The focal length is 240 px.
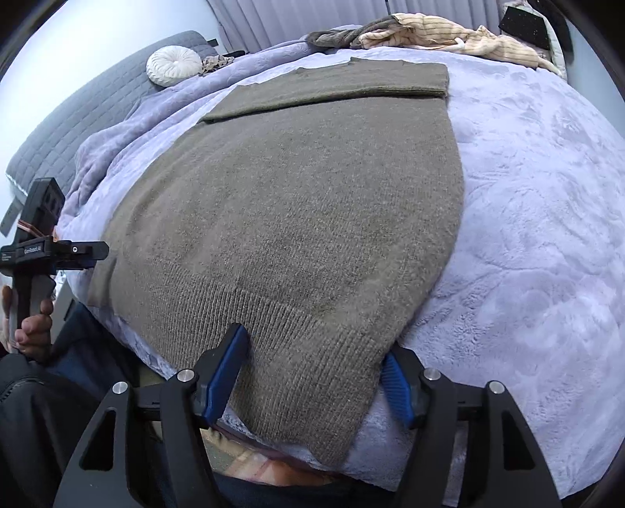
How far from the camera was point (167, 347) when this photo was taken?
0.134 metres

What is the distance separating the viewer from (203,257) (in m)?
0.148

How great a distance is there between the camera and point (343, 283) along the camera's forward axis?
111 mm

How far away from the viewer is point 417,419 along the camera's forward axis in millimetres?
60

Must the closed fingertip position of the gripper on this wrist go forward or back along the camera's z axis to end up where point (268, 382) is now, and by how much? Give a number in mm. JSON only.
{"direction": "back", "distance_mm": 27}

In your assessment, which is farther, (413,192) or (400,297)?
(413,192)

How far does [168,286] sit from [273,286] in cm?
8.2

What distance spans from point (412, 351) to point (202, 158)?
0.903 ft

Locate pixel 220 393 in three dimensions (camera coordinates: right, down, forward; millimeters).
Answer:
(-31, 46, 76)

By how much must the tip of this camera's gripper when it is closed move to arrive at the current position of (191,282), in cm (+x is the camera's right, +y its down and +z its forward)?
(-7.3, -2.7, 1.0)

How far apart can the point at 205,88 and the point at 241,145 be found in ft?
1.868

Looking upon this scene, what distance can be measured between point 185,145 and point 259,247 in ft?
0.981

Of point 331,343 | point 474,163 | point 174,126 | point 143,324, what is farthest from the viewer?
point 174,126

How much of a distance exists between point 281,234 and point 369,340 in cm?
7.5

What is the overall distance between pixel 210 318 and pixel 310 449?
8.8cm

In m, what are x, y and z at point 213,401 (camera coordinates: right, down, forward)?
(-0.031, 0.046, 0.068)

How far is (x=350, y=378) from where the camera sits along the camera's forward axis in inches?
3.59

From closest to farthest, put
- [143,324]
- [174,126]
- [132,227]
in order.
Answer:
[143,324], [132,227], [174,126]

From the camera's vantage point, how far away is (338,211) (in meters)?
0.131

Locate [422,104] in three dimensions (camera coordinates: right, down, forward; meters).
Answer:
(0.116, -0.161, 0.178)

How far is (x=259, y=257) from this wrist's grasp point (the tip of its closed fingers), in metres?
0.050

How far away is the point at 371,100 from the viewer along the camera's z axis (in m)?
0.207

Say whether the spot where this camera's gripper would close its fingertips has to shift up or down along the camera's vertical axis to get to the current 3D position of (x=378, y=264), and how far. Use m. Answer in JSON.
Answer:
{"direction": "up", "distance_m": 0.038}

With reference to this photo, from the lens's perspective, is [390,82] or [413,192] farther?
[390,82]

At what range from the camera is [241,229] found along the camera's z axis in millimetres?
149

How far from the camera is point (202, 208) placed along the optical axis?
7.00 inches

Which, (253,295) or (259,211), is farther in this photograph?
(259,211)
